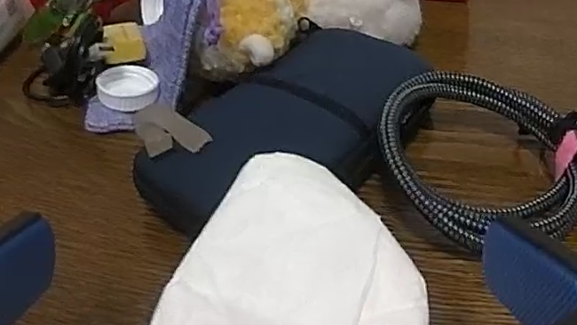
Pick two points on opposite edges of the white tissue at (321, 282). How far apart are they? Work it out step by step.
Real size: about 7.9 cm
Edges: (164, 287), (425, 280)
Size in pixels = sqrt((425 - 164)^2 + (287 - 280)^2) = 261 px
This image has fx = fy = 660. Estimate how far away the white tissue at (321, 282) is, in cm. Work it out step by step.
Depth = focal length * real size / size in pixels = 660 * 7.9 / 261 = 20.0 cm
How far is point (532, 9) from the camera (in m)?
0.406
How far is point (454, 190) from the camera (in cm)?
25.5
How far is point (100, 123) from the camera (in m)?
0.295
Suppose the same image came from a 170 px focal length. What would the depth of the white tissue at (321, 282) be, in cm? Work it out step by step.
Depth = focal length * real size / size in pixels = 170 * 7.9 / 261 = 5.1 cm
